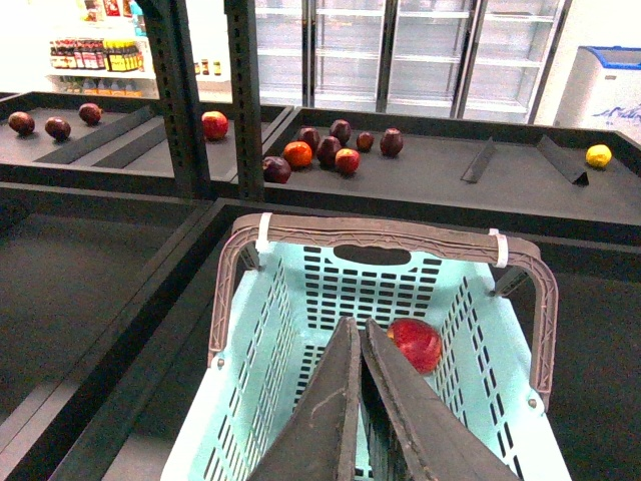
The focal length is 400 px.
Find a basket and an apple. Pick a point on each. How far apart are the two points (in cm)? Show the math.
Basket: at (270, 331), depth ≈ 49.5 cm
Apple: at (417, 340), depth ≈ 53.8 cm
Difference in the image plane ≈ 19.3 cm
Depth difference = 53.8 - 49.5 = 4.3 cm
Total distance = sqrt(difference in the image plane^2 + depth difference^2) = sqrt(19.3^2 + 4.3^2) = 19.8 cm
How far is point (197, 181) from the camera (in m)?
0.910
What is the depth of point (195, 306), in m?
0.664
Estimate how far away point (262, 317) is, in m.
0.462
